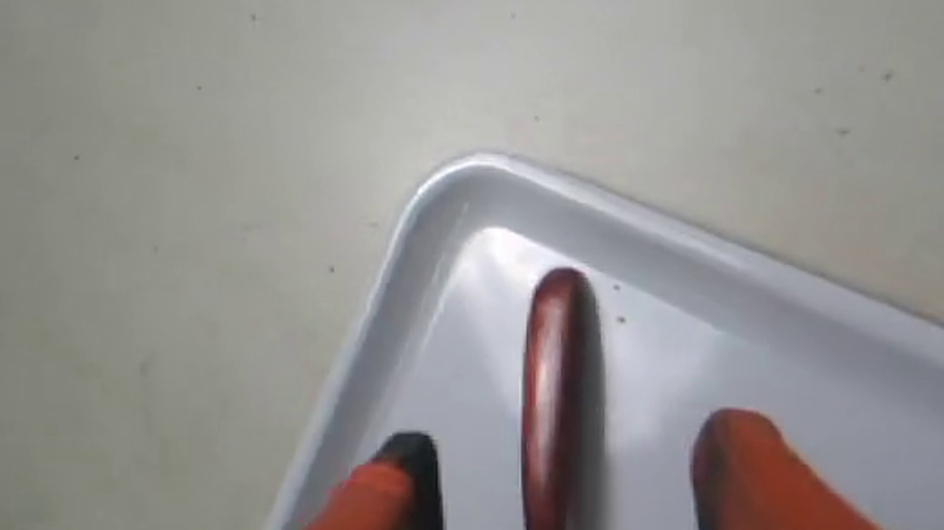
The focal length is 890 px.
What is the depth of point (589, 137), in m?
0.223
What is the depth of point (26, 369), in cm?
33.9
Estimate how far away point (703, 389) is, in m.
0.202
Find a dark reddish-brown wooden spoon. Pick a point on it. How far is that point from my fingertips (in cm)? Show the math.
Where the fingertips would meet: pixel (575, 505), depth ≈ 12.0 cm
Dark reddish-brown wooden spoon: pixel (552, 380), depth ≈ 20.7 cm
Ahead = object depth − fingertip depth = 20.7 − 12.0 = 8.7 cm
Right of the fingertips ≈ -0.4 cm
Down from the fingertips ≈ -0.4 cm
Distance = √(ahead² + right² + down²) = √(8.7² + (-0.4)² + (-0.4)²) = 8.7 cm
